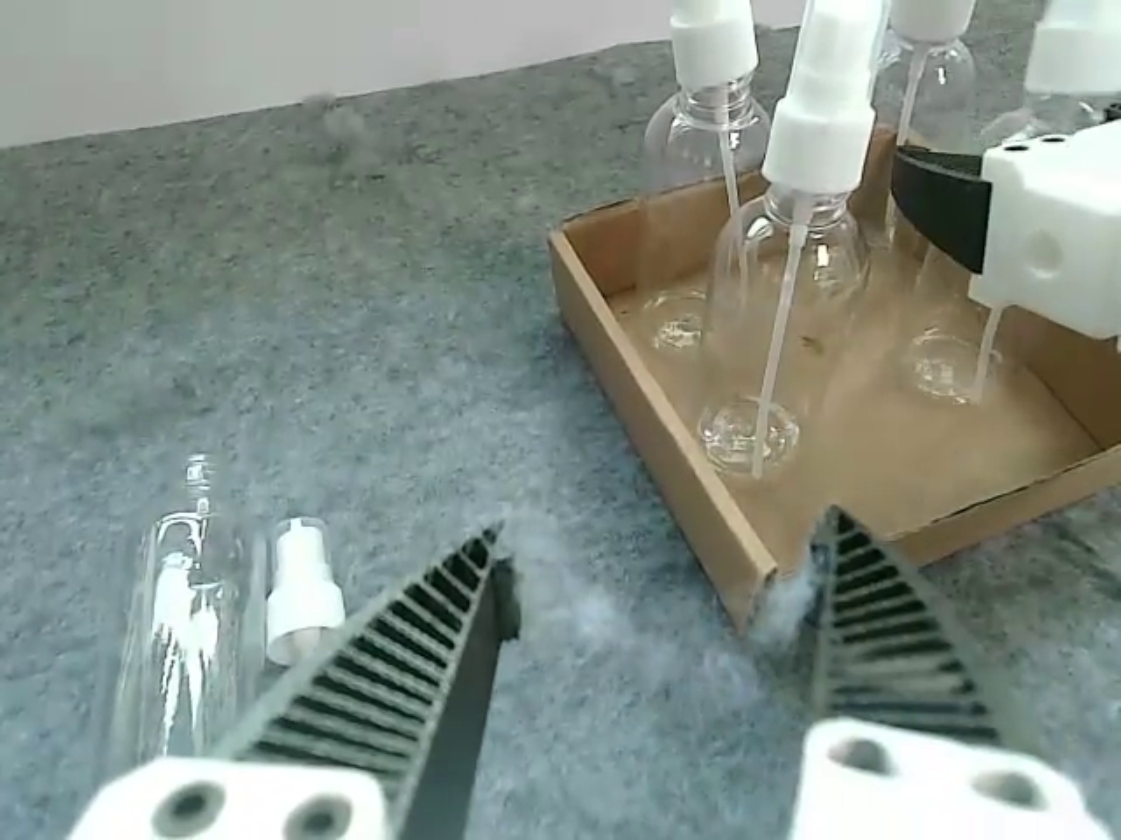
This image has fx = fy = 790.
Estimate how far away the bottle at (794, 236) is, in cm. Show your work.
Actual size ≈ 3.7 cm
Opposite edges: (726, 226), (868, 248)
Apparent size = √((868 - 726)² + (248 - 226)²) = 144 px
Distance = focal length · actual size / apparent size = 790 · 3.7 / 144 = 20.3 cm
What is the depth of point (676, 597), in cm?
24.2
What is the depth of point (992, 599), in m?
0.238
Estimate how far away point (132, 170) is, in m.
0.393
